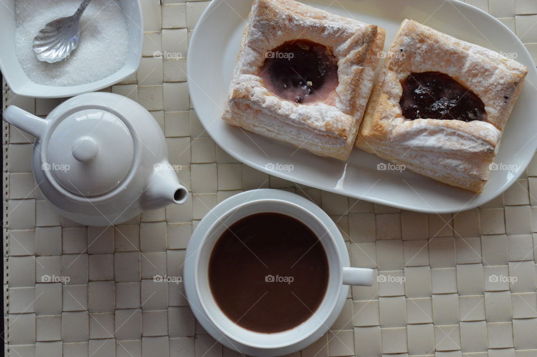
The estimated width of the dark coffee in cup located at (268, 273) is four inches.
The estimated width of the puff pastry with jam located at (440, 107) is five inches.
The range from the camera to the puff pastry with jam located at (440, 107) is twenty-five inches.
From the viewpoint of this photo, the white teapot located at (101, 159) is twenty-one inches away.
